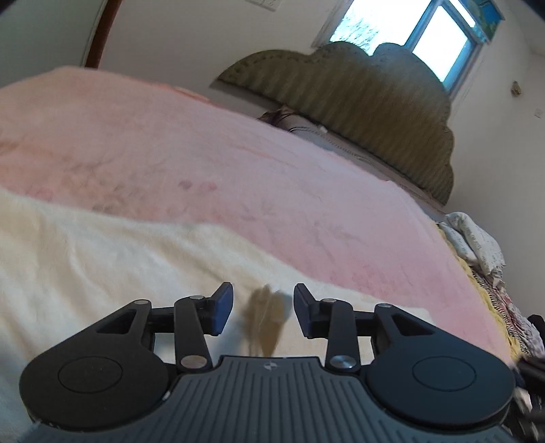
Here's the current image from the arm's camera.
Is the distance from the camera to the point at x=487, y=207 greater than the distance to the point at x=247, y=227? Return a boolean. true
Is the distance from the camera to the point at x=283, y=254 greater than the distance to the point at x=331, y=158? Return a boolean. false
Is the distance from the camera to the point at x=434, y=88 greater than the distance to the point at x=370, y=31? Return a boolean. true
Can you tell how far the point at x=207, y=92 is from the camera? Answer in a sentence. The distance between the lens and the point at x=207, y=92 is 1.199 meters.
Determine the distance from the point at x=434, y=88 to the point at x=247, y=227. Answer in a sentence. The Euclidean distance from the point at x=434, y=88 to the point at x=247, y=227 measures 1.789 meters.
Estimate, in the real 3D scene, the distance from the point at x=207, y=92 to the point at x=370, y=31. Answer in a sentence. The distance of the point at x=207, y=92 from the point at x=370, y=31 is about 1.045 meters.
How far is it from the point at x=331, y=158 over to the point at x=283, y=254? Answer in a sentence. A straight line from the point at x=331, y=158 to the point at x=283, y=254 would be 0.497 meters long.
